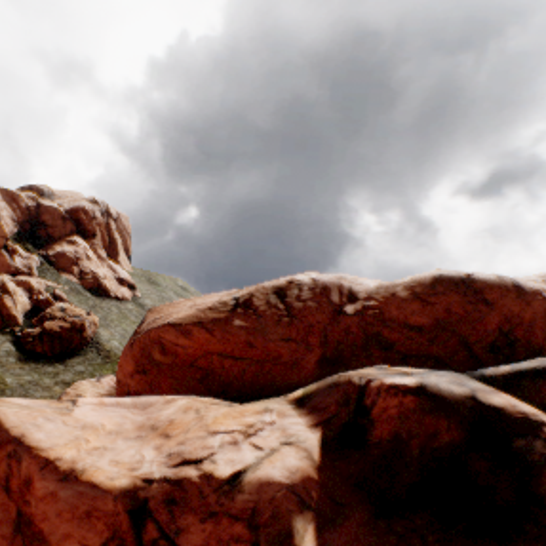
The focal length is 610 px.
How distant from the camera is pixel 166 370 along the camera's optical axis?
1067 inches

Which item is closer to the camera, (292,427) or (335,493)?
(335,493)

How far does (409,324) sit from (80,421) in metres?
13.1

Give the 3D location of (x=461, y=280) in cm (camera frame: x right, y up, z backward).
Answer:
(719, -52, -2538)

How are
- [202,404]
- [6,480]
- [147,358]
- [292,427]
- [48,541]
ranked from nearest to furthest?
1. [48,541]
2. [6,480]
3. [292,427]
4. [202,404]
5. [147,358]

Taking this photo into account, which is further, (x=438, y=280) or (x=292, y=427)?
(x=438, y=280)

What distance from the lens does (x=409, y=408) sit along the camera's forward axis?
60.6ft

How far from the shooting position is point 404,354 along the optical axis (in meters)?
24.6

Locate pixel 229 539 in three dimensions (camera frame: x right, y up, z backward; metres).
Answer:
(-1.15, -7.08, -15.29)

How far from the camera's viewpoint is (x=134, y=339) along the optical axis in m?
29.9

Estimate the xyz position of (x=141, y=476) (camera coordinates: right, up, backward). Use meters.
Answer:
(-3.79, -5.92, -16.65)

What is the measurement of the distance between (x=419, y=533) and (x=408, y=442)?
9.95 feet

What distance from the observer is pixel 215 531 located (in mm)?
15520

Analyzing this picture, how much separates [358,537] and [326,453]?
10.7ft

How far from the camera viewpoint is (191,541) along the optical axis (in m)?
15.6

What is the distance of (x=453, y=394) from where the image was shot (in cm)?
1877

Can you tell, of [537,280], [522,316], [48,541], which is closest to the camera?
[48,541]

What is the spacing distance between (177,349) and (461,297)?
11608mm

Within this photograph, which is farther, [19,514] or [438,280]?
[438,280]

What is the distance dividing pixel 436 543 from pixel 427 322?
1024 centimetres

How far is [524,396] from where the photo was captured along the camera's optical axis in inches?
786

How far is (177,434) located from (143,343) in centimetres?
935

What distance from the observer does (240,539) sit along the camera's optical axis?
15.2m
